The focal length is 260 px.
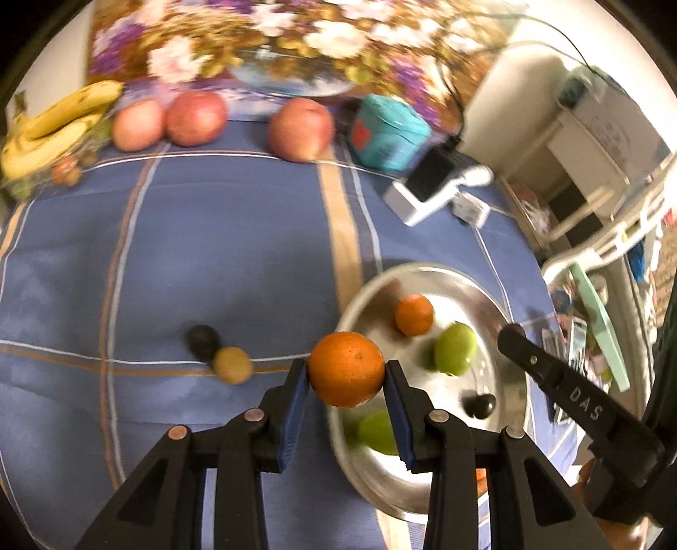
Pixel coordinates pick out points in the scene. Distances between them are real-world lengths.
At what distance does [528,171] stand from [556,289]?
338 millimetres

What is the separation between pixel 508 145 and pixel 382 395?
2.028 feet

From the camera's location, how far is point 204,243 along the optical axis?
195 millimetres

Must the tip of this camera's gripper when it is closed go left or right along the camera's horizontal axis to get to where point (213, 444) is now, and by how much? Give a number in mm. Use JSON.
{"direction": "left", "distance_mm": 40}

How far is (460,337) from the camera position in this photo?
8.24 inches

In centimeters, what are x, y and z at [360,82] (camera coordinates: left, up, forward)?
(-2.5, 29.4, 26.4)

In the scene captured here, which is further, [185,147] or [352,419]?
[185,147]

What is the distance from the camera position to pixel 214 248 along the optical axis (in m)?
0.197

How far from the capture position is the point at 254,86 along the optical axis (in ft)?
0.785

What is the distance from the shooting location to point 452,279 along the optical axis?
24.6 cm

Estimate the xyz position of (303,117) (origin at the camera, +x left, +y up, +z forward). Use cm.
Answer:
(4.1, 19.0, 22.4)

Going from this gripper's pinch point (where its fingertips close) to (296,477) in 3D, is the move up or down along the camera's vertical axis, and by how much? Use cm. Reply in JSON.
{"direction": "down", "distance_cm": 9.5}

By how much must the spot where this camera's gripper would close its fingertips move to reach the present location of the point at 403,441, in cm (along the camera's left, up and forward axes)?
(-2.0, -1.3, -5.5)

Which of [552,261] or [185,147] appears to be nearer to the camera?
[185,147]

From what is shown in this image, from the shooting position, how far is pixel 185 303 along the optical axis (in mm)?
173

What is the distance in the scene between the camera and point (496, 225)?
39.1 centimetres

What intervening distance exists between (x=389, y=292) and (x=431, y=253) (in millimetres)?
106

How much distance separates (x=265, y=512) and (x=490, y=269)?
0.381 m

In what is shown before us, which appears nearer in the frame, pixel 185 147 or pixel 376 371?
pixel 376 371

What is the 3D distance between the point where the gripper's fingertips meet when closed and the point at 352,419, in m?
0.075

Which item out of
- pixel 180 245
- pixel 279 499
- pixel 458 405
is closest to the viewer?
pixel 279 499

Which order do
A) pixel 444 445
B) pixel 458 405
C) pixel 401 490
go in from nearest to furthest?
pixel 444 445, pixel 401 490, pixel 458 405

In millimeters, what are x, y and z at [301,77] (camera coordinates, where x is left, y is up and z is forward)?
(53, 285, 244)

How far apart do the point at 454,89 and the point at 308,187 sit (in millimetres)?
295

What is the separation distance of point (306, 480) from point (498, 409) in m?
0.215

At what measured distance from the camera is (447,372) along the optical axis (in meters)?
0.208

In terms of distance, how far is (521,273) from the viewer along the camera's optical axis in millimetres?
363
